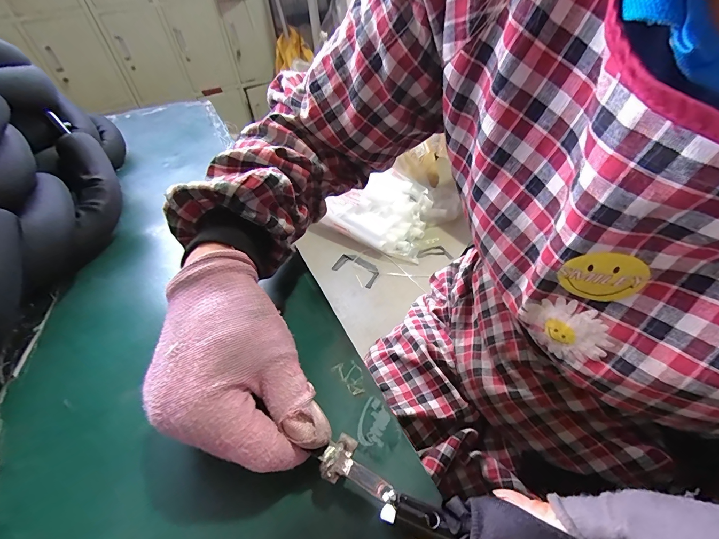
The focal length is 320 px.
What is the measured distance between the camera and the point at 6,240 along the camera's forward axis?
0.246 meters

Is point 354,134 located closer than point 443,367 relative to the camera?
Yes

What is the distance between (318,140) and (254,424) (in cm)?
24.1

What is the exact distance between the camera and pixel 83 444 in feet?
0.705

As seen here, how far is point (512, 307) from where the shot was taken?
0.227m

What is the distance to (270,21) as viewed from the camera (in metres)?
2.224

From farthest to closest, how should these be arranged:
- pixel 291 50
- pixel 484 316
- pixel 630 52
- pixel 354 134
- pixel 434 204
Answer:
pixel 291 50 > pixel 434 204 > pixel 484 316 > pixel 354 134 > pixel 630 52

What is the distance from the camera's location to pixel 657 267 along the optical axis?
15.7 cm

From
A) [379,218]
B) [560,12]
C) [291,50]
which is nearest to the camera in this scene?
[560,12]

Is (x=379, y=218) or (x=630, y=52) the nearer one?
(x=630, y=52)

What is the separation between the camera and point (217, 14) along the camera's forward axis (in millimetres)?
2109

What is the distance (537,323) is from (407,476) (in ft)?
0.417

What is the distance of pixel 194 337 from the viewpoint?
0.167 m

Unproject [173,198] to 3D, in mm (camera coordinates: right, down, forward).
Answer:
(-121, -47, 208)

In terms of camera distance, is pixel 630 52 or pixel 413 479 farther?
pixel 413 479

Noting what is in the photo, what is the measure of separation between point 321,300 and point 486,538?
0.203 meters

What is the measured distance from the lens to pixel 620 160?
5.17 inches

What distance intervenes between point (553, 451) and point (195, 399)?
29.4 centimetres

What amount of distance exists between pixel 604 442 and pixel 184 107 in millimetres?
1071

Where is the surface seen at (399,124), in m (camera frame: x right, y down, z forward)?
(0.033, -0.117, 0.258)

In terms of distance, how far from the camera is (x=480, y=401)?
12.67 inches

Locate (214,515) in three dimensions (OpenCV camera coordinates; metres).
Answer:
(-0.081, 0.137, 0.177)

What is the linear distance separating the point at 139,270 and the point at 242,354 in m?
0.253
